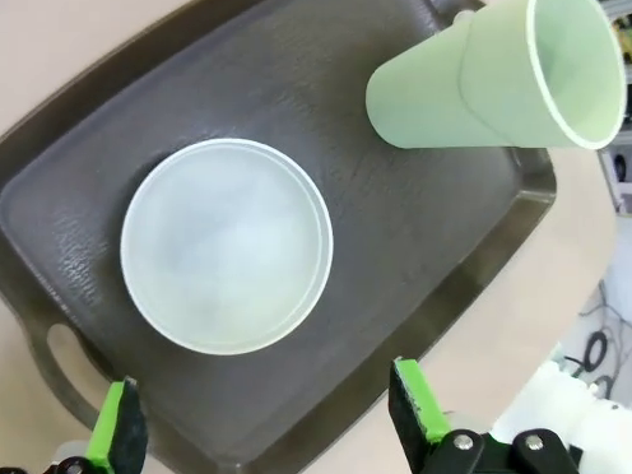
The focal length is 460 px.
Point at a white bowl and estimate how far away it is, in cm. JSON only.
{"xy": [227, 235], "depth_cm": 27.9}
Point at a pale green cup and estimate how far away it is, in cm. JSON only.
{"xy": [526, 69], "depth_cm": 17.2}
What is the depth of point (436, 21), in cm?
34.3
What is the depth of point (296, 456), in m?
0.30
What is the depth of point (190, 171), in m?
0.26
